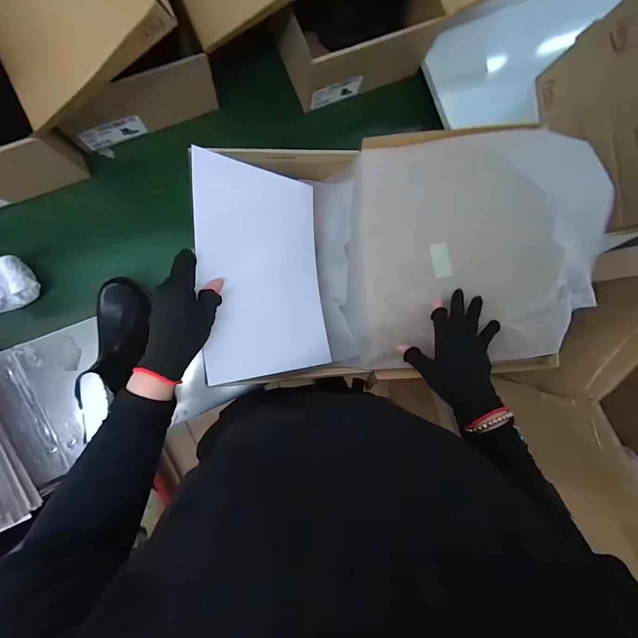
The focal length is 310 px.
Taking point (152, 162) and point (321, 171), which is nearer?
point (321, 171)

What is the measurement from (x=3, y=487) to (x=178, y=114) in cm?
68.3

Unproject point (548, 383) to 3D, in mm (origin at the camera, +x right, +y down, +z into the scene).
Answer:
(385, 108, 526)

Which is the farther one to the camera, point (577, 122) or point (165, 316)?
point (577, 122)

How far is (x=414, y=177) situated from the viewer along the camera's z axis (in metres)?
0.466

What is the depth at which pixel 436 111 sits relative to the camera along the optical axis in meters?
0.647

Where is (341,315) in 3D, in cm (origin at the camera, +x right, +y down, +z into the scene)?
(3.7, -0.6, 51.2)

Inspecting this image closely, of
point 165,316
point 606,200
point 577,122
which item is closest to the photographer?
point 165,316

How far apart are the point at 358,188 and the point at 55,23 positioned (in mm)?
510

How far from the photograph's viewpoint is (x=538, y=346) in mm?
439

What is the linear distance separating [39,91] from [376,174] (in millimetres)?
506

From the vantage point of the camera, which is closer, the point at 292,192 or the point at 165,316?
the point at 165,316

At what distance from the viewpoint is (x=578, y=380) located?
0.474m

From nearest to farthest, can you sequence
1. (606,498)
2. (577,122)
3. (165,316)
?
(165,316), (606,498), (577,122)

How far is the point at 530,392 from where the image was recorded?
0.525 metres

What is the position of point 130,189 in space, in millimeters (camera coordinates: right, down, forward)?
(-365, -250, 610)

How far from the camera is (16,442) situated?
52.4 centimetres

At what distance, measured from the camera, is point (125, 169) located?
1.954 ft

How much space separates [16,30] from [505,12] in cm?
94.0

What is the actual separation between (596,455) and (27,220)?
1.017 m

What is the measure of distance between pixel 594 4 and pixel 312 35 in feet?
1.839

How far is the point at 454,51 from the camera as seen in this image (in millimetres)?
806

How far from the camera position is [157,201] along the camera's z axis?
629 mm
